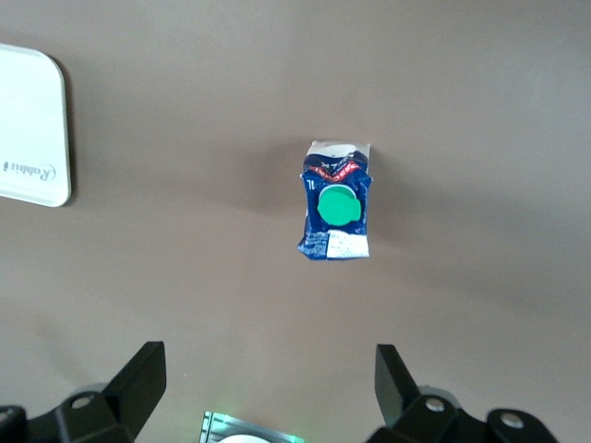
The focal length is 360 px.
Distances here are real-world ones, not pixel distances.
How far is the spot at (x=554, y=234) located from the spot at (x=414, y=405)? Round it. 47 cm
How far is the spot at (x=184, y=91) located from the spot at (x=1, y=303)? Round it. 53 cm
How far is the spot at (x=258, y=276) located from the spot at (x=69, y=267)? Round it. 33 cm
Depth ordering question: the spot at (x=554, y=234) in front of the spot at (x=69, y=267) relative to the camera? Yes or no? yes
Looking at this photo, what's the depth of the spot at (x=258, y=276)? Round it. 55 cm
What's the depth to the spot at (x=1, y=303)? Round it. 65 cm
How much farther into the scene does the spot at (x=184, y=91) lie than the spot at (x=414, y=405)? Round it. 37 cm
